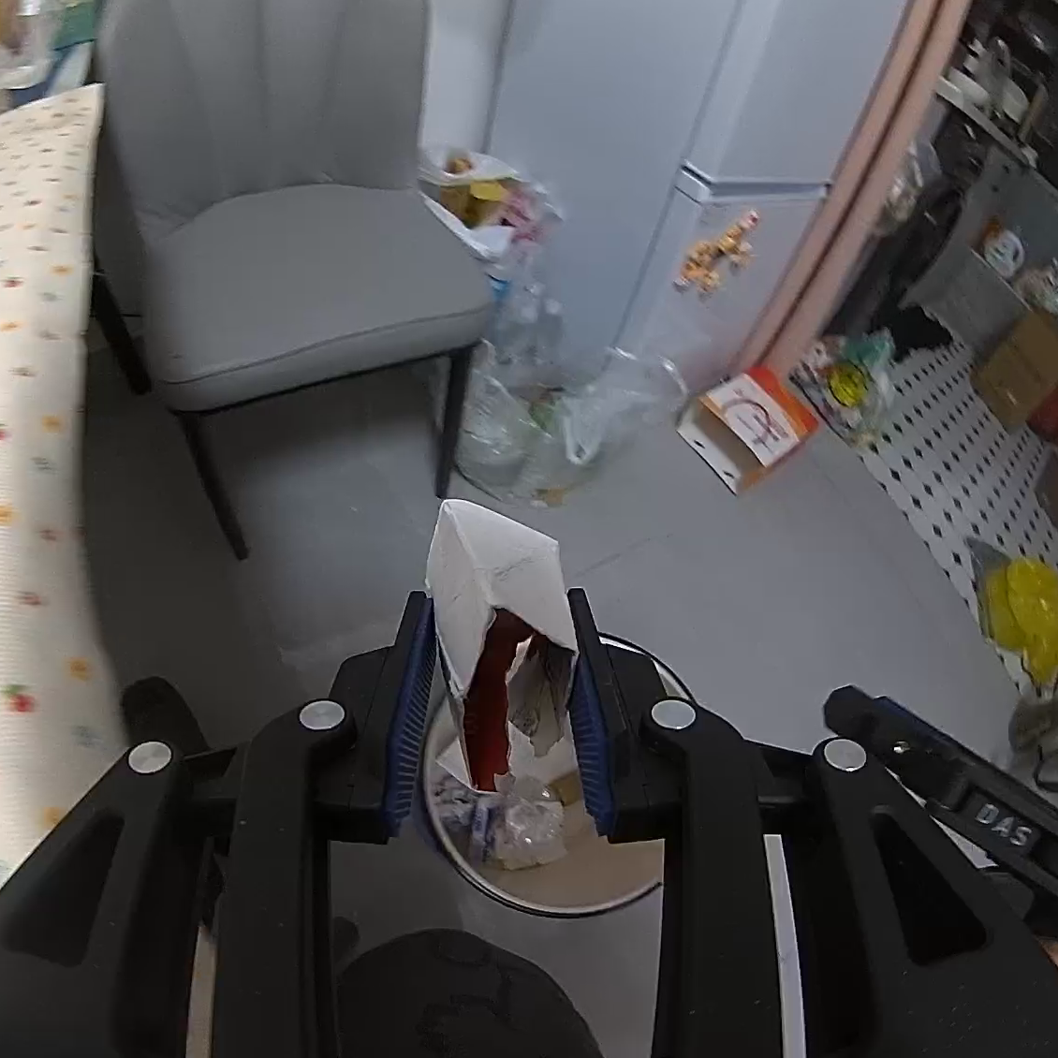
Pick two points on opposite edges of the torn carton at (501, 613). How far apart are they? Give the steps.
Real size ≈ 4.9 cm
Edges: (480, 506), (526, 739)
Apparent size = √((526 − 480)² + (739 − 506)²) = 237 px
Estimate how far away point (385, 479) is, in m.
1.024
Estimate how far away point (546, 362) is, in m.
1.075
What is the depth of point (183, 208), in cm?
69.7
